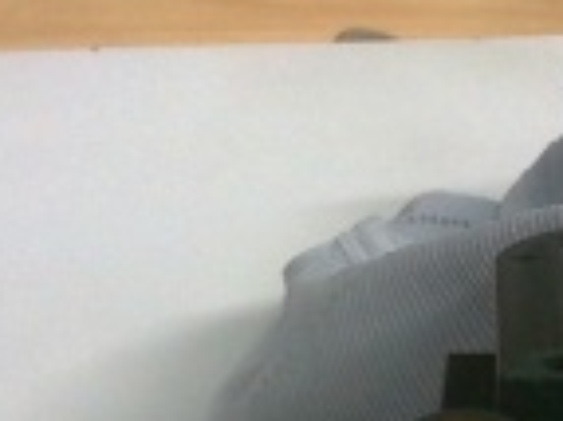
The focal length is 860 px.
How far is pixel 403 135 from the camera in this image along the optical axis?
1.270ft

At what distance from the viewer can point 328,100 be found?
15.52 inches

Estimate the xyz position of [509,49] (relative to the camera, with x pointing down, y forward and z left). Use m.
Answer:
(-0.090, 0.468, -0.126)

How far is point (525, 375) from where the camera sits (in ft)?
0.257

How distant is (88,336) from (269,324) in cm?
5.5

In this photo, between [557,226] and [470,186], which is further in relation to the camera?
[470,186]

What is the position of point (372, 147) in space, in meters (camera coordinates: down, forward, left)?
(-0.027, 0.375, -0.040)

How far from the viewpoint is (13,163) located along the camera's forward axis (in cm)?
32.6

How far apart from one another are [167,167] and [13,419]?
0.117m

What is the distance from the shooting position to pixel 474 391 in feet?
0.295

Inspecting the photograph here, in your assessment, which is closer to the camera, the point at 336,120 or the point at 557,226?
the point at 557,226

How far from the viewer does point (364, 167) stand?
0.365 meters

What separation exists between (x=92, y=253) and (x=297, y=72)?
0.144 m

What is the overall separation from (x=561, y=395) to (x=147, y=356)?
21.2 centimetres

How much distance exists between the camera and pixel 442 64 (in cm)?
44.0

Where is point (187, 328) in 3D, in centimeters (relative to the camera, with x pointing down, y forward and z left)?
(3.8, 28.7, 2.9)

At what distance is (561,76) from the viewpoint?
0.459 metres

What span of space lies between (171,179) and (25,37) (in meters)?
0.120

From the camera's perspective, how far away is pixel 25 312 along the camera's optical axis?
0.922ft

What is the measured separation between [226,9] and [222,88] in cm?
9.9
